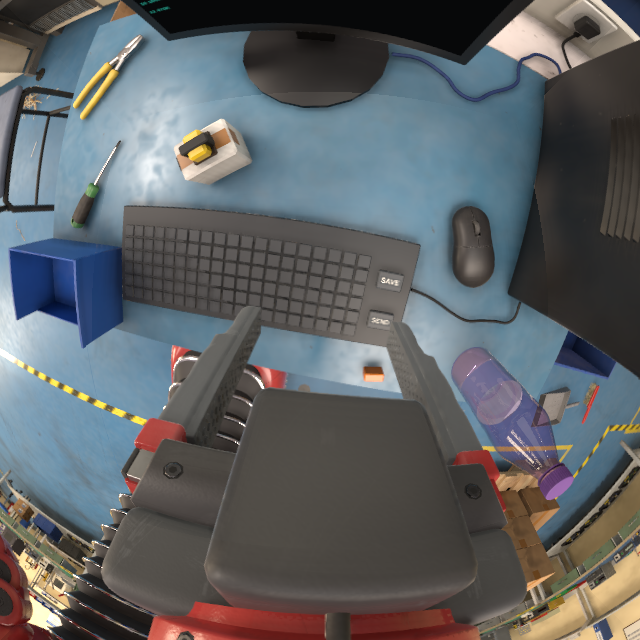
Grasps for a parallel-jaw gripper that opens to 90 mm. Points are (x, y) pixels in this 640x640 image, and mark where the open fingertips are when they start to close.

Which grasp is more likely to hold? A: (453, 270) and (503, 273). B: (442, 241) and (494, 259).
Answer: B

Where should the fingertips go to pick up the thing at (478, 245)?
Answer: [[440, 244], [493, 241]]

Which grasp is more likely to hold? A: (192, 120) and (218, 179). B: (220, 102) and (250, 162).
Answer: A

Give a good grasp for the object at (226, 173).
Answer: [[173, 171], [236, 128]]

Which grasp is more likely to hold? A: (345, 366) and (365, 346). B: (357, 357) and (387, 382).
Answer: B

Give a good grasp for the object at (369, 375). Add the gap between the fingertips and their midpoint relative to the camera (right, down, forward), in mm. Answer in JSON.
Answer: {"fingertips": [[355, 373], [388, 368]], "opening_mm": 51, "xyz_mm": [79, 76, 428]}

